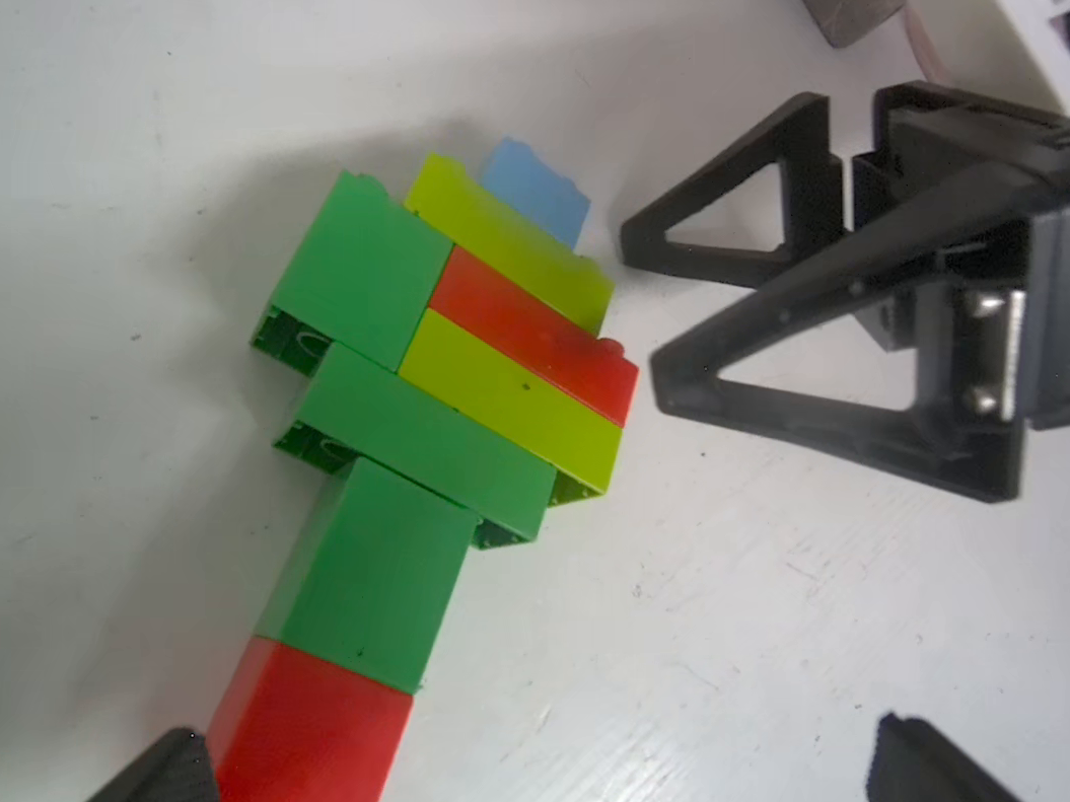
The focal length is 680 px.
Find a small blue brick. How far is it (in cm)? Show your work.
Location: (518, 180)
Opposite edges: (491, 156), (584, 222)
Apparent span = √((584 - 491)² + (222 - 156)²) = 114 px
Real span ≈ 3.3 cm
Depth = focal length · real span / apparent span = 680 · 3.3 / 114 = 19.7 cm
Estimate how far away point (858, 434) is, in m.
0.147
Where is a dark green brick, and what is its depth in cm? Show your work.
Location: (363, 273)
Opposite edges: (295, 252), (419, 319)
Apparent span = √((419 - 295)² + (319 - 252)²) = 141 px
Real span ≈ 3.1 cm
Depth = focal length · real span / apparent span = 680 · 3.1 / 141 = 15.0 cm
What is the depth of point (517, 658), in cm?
19.2
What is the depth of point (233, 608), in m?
0.159
